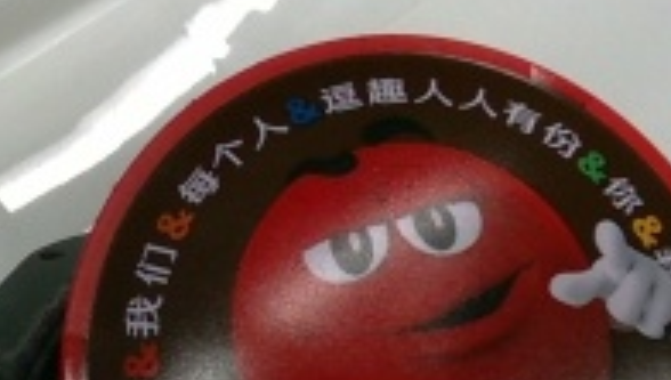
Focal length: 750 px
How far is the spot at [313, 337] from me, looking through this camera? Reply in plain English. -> The spot at [313, 337] is at a depth of 65 mm.
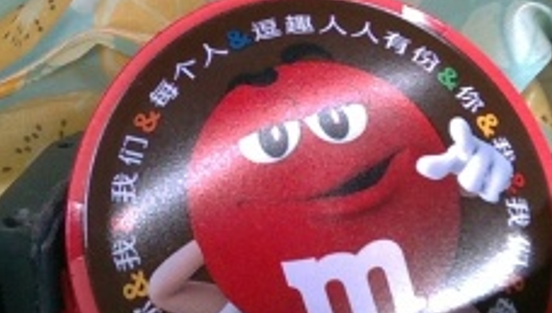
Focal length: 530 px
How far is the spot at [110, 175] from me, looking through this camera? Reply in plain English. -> The spot at [110, 175] is at a depth of 69 mm.
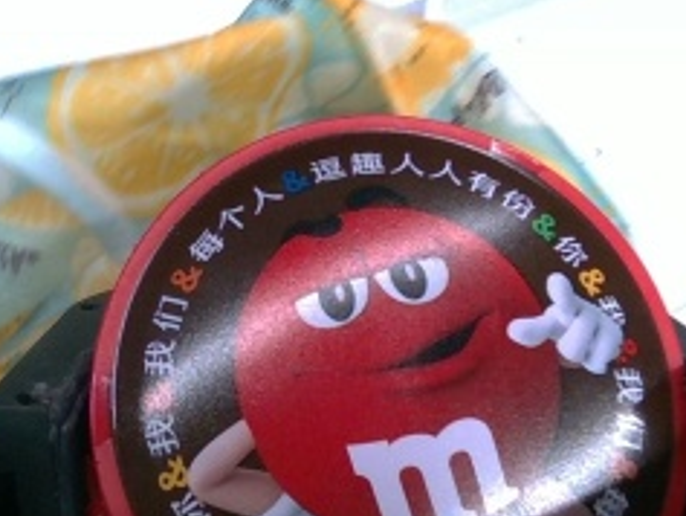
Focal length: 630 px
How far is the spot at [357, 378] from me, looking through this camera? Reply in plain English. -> The spot at [357, 378] is at a depth of 70 mm.
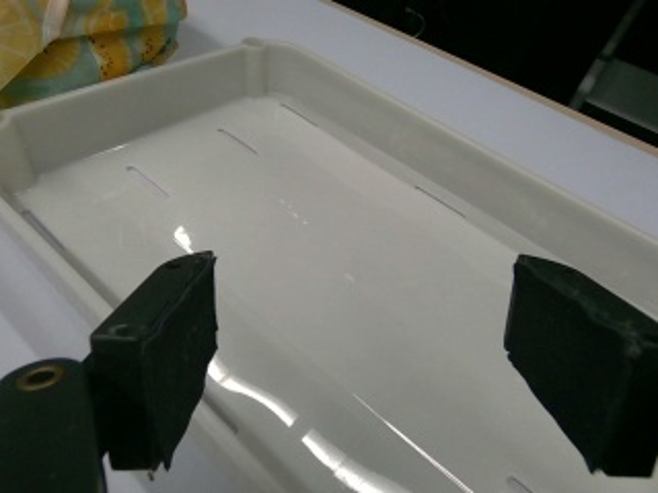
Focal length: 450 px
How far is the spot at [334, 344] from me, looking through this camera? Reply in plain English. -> The spot at [334, 344] is at a depth of 190 mm.
